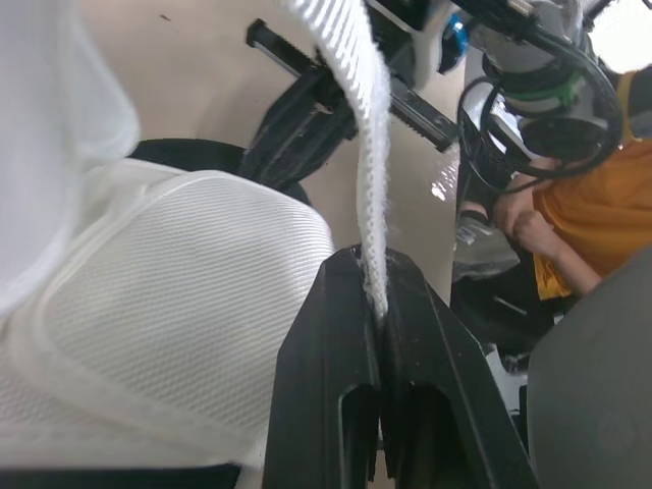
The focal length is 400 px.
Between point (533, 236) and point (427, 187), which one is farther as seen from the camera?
point (533, 236)

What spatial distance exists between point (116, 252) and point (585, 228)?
973 mm

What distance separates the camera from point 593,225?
858 mm

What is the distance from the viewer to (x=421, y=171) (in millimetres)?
336

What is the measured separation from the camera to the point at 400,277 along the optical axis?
0.073 m

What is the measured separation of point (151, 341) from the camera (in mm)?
94

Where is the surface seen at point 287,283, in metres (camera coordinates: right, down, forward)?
(-0.012, 0.011, 0.117)

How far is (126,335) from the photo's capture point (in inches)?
3.67

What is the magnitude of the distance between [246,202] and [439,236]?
0.193m

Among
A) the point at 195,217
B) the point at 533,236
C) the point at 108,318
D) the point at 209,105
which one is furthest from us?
the point at 533,236

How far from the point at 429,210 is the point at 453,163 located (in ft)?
0.281

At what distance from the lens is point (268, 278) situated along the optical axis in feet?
0.382

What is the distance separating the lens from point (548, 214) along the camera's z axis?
915 millimetres

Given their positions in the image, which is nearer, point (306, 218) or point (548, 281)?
point (306, 218)

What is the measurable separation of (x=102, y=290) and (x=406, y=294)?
0.249ft

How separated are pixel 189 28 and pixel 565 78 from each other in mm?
257

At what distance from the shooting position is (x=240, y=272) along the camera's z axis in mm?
115

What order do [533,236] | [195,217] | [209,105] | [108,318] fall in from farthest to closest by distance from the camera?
1. [533,236]
2. [209,105]
3. [195,217]
4. [108,318]

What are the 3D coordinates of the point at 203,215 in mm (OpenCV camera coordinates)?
(-42, -10, 133)

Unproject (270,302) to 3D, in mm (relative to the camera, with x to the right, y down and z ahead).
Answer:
(-16, 15, 110)

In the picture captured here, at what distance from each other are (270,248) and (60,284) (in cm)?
5.7

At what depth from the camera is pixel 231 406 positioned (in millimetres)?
90

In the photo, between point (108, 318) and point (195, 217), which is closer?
point (108, 318)
